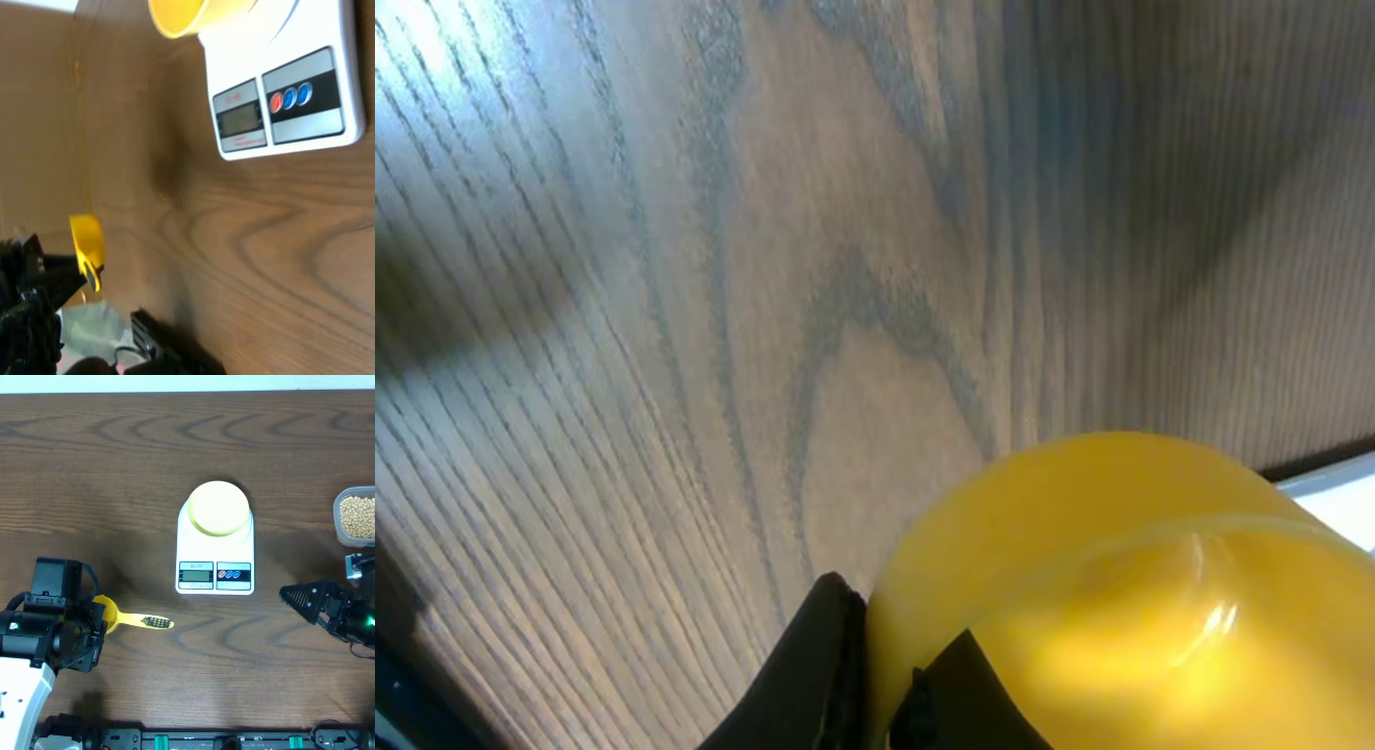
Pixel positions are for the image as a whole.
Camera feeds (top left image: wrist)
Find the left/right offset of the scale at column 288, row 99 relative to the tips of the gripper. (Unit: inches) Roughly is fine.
Just about 2 in right.

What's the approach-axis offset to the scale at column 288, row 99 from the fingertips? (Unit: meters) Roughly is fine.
0.17 m in the pointing direction.

